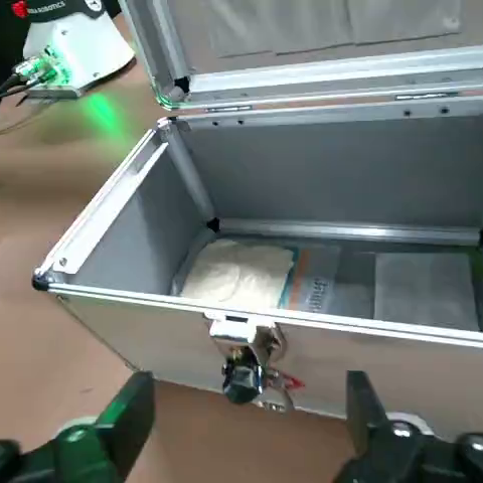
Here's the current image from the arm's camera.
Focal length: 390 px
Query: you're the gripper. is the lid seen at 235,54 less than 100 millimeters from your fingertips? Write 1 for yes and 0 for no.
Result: 0
